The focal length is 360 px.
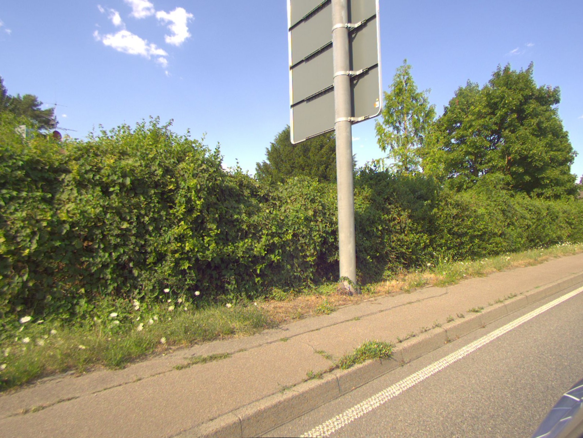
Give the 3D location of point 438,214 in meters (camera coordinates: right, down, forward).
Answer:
(3.84, -0.12, 9.53)

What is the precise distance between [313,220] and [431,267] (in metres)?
4.02

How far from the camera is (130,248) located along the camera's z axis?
4530 millimetres

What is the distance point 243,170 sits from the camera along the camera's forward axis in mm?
7066

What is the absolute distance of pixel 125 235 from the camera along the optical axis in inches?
178

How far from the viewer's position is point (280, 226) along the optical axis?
6.14m

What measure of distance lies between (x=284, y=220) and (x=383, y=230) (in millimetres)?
2796

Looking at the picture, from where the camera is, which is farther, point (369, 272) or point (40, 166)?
point (369, 272)

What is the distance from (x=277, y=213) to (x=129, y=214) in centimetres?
266

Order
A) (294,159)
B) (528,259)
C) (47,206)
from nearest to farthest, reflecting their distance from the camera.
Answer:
(47,206) → (528,259) → (294,159)

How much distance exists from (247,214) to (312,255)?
5.04 ft

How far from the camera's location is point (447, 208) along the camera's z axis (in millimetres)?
9712

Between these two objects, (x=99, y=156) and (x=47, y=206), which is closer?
(x=47, y=206)

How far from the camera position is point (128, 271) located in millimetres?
4668

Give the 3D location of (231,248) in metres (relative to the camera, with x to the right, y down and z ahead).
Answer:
(-0.91, 0.43, 5.48)

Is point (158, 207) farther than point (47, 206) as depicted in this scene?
Yes

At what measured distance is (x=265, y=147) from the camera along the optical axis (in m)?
19.8

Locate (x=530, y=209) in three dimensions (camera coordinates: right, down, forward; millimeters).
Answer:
(9835, -363, 15085)

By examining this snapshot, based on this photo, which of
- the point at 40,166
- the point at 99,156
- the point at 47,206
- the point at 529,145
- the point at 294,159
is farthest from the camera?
the point at 529,145

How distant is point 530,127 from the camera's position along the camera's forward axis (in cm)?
2076

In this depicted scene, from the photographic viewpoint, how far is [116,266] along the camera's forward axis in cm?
452

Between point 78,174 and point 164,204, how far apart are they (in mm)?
1110

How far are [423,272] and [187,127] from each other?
6.18m
